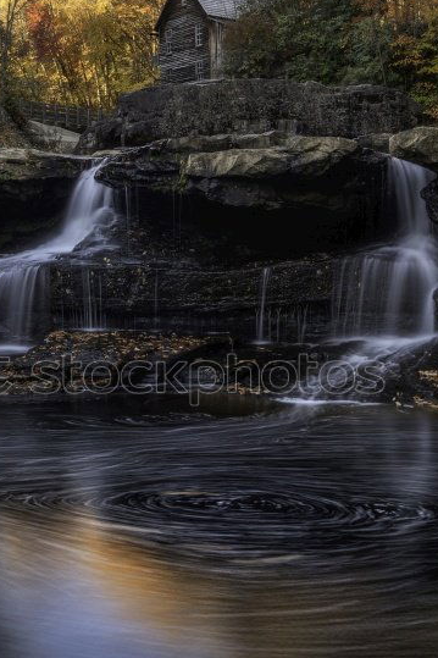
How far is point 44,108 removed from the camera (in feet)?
117

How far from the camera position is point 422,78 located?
2156 cm

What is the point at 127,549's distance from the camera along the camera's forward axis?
13.3 ft

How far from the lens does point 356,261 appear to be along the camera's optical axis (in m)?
11.5

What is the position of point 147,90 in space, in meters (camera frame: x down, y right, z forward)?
(-6.52, -2.00, 22.56)

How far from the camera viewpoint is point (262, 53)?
82.7ft

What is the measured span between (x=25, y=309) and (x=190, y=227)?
9.73ft

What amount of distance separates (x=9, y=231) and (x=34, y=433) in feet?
25.3

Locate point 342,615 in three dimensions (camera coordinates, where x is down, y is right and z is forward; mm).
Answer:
(1122, 481, 3119)

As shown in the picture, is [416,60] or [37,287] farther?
[416,60]

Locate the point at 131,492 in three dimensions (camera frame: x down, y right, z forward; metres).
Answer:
(1.11, -0.60, 5.39)

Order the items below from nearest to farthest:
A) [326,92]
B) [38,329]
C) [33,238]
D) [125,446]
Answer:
[125,446], [38,329], [33,238], [326,92]

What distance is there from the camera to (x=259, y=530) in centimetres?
439

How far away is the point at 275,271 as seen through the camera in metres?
11.7

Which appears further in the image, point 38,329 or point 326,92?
point 326,92

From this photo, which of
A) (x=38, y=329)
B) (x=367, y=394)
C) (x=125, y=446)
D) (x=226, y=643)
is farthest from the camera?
(x=38, y=329)

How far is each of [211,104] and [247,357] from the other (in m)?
11.5

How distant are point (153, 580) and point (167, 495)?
1.73 metres

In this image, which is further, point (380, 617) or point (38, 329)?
point (38, 329)

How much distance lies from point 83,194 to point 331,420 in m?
7.67

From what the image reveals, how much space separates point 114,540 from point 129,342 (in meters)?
6.70

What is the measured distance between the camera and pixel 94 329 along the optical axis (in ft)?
38.3

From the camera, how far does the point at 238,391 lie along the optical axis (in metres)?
9.97
